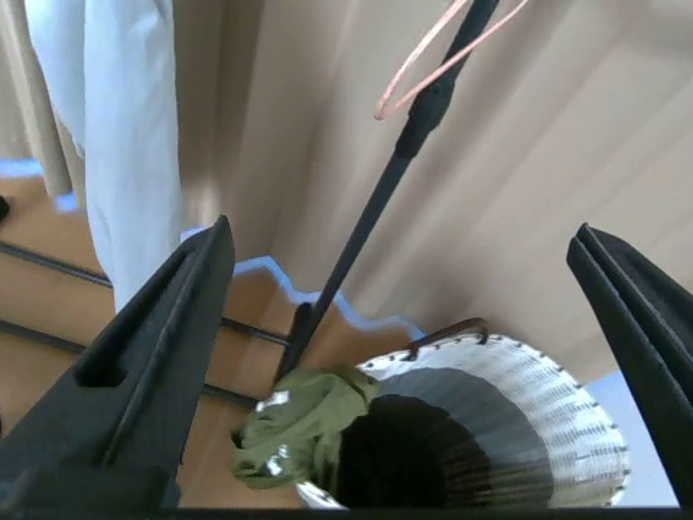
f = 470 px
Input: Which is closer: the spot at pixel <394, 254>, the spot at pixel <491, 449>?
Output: The spot at pixel <491, 449>.
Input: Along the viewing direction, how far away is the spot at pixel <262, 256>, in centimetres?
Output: 119.2 cm.
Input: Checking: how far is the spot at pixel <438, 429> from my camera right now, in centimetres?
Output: 98.8 cm.
